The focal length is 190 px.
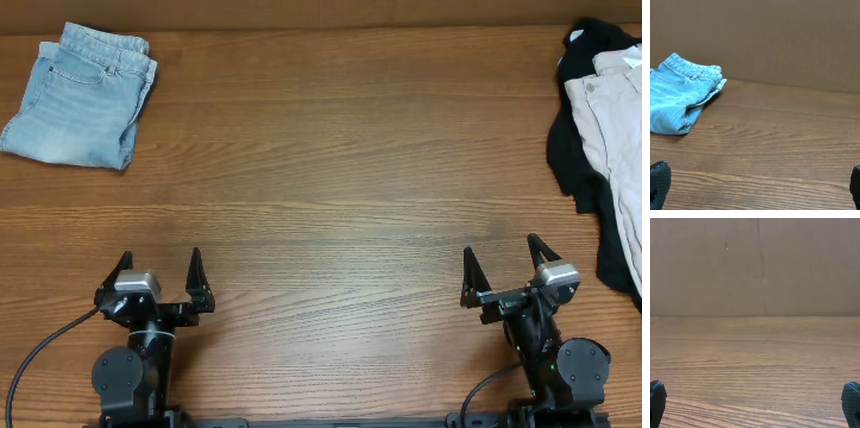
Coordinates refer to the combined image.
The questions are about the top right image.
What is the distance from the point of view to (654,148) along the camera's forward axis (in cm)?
33.3

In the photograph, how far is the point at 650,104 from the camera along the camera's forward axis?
0.393 m

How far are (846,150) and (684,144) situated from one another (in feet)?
1.033

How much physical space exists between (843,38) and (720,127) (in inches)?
16.75

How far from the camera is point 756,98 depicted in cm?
52.7

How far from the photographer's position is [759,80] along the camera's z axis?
24.66 inches

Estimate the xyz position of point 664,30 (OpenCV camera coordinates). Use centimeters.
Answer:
(-26.3, -21.6, 55.7)

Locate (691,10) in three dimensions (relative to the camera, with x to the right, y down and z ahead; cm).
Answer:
(-17.2, -25.8, 52.0)

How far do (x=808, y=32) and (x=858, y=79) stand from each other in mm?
234

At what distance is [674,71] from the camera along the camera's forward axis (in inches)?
20.16

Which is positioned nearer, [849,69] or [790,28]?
[790,28]

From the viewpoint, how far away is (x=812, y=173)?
0.316 m

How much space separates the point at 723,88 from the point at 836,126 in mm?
328

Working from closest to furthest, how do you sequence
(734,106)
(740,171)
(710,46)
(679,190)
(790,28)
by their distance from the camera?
1. (679,190)
2. (740,171)
3. (734,106)
4. (790,28)
5. (710,46)

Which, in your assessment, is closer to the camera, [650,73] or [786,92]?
[650,73]

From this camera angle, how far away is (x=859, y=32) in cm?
52.0

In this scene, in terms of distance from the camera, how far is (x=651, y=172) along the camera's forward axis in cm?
8.2

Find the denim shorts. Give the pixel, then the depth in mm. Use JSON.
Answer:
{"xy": [651, 95], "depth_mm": 431}
